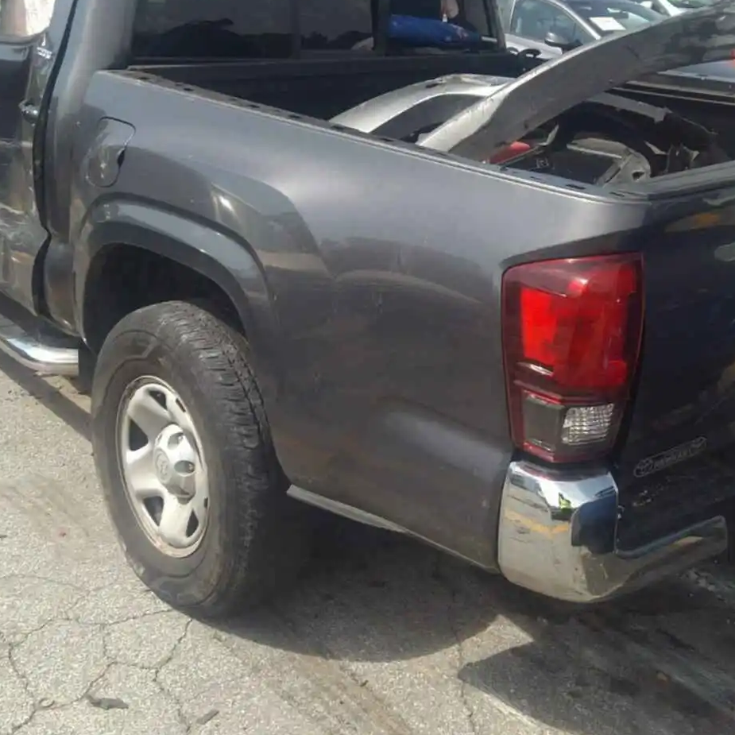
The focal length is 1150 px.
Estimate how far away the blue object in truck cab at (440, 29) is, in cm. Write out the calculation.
Endpoints: (387, 28), (481, 40)
Real span ~ 37.9 cm
Span in the image = sqrt((481 - 387)**2 + (40 - 28)**2) = 95 px
Distance from the camera = focal length * real span / span in the image = 1150 * 37.9 / 95 = 458.8 cm
